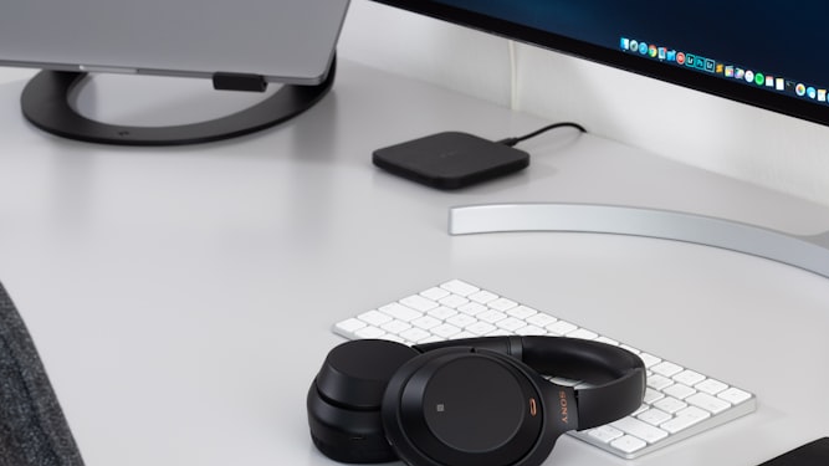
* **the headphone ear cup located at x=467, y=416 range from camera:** 4.5 ft
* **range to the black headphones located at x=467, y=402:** 4.5 ft
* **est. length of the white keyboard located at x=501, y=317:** 0.8 ft
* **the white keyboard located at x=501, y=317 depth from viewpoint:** 5.2 ft
